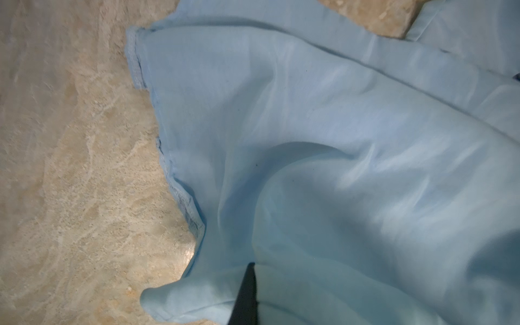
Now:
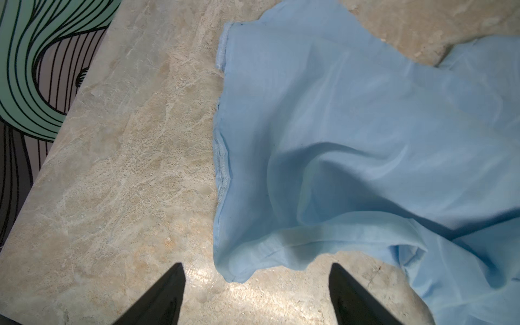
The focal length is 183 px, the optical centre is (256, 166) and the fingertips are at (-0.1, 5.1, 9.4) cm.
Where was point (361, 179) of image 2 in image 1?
[335, 189]
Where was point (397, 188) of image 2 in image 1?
[374, 192]
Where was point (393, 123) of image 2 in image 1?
[355, 122]
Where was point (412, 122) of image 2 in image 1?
[377, 118]
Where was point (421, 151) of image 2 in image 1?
[391, 147]
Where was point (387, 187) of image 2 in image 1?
[363, 193]
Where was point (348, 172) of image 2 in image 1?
[319, 182]
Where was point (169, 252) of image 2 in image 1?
[134, 301]
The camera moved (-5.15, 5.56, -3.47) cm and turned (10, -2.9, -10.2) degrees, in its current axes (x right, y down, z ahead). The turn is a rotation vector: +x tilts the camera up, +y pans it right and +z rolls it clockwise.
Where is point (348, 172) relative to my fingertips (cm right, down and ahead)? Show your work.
In image 1: (319, 182)
Lens distortion: small
With the camera's turn undone = (319, 182) rotated by (-10, 2.9, 10.2) degrees = (325, 228)
Parallax in y = 228 - 172 = 56 px
Pixels from centre = 228 - 166 = 62 px
Depth = (focal length × move down - pixels from centre × move ahead) / parallax = (183 × 5.56 - 62 × (-3.47)) / 56 = (1017.48 - (-215.14)) / 56 = 1232.62 / 56 = 22.0 cm
Right of the camera = (x - centre x) × depth / focal length = (348 - 256) × 22.0 / 183 = 11.1 cm
Down from the camera = (y - centre y) × depth / focal length = (172 - 166) × 22.0 / 183 = 0.7 cm
From the fingertips = (right, down, depth) - fingertips = (11.1, 0.7, 22.0) - (-0.1, 5.1, 9.4) = (11.2, -4.4, 12.6) cm
Between the fingers? no
